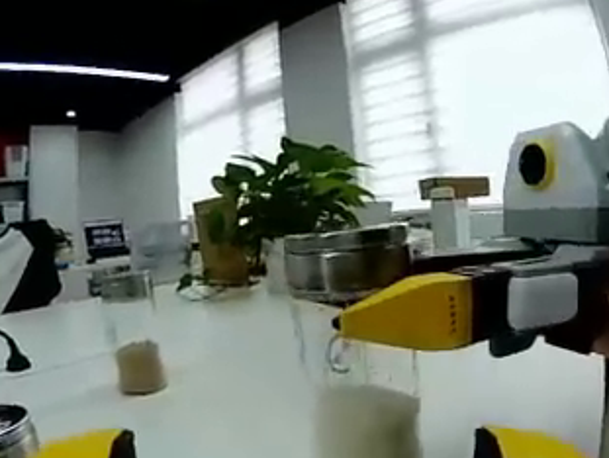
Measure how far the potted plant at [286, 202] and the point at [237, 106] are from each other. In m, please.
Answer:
approximately 2.959 m
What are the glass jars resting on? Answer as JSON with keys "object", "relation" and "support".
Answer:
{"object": "glass jars", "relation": "on", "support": "white table"}
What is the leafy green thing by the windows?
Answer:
It is a leafy plant.
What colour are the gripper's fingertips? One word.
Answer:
Yellow
